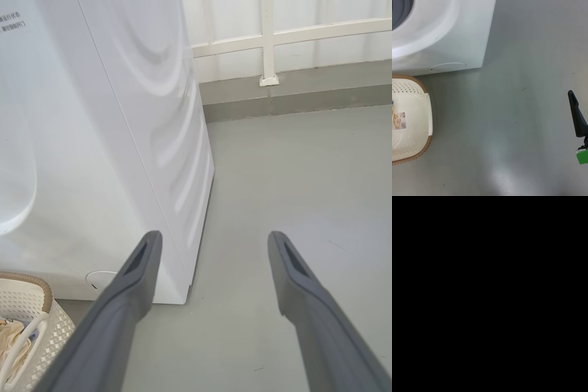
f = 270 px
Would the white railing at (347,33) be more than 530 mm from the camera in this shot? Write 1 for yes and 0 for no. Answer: 1
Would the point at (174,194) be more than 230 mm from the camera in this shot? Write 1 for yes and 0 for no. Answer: 1
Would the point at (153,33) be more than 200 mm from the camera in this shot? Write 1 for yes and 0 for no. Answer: 1
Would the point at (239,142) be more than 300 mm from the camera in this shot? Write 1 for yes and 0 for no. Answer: 1
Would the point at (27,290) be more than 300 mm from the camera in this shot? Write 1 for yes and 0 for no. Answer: 1
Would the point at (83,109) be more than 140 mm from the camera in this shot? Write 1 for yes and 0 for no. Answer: 1
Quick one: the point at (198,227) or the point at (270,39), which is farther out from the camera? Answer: point at (270,39)
